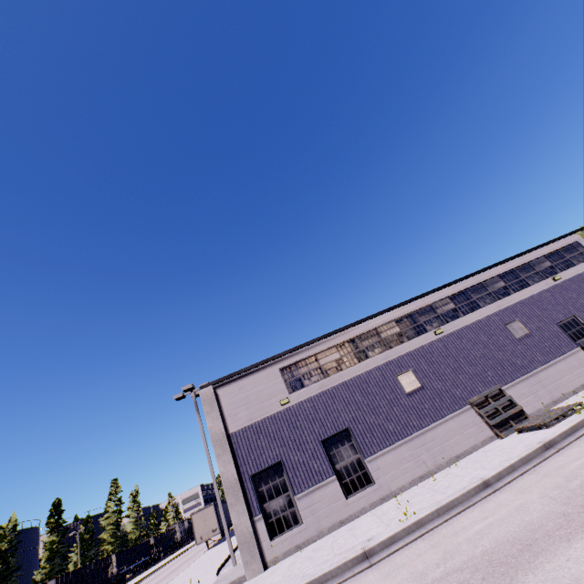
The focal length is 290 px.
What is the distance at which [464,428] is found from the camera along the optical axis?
13945mm

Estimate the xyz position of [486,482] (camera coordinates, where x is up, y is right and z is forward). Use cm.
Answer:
(-585, 599, 898)

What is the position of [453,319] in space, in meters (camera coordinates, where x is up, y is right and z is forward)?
(-1.63, 9.45, 17.14)

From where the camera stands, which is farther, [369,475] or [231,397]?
[231,397]

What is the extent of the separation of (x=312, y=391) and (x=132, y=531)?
3461 inches

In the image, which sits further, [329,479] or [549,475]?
[329,479]

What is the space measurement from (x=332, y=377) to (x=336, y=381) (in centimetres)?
29

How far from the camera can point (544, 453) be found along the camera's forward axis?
30.6ft

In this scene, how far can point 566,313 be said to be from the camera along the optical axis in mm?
17062

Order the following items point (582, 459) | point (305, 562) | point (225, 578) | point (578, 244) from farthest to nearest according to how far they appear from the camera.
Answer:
point (578, 244) > point (225, 578) > point (305, 562) > point (582, 459)

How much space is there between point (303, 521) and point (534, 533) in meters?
9.23

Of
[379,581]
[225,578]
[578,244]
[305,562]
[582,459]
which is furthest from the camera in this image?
[578,244]

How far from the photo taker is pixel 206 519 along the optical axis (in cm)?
3078

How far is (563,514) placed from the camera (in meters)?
5.76

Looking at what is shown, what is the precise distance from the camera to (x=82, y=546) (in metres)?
55.2

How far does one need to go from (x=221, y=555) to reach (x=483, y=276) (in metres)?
26.6

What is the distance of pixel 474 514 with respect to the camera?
25.5 ft

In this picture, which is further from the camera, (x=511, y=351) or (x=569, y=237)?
(x=569, y=237)

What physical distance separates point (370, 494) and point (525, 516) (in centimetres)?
756

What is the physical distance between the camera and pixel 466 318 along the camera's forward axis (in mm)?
17016

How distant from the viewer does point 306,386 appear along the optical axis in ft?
50.1

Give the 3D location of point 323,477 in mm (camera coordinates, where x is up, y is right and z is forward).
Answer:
(-8267, 1402, 13000)

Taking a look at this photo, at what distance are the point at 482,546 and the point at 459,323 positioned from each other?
41.6 feet
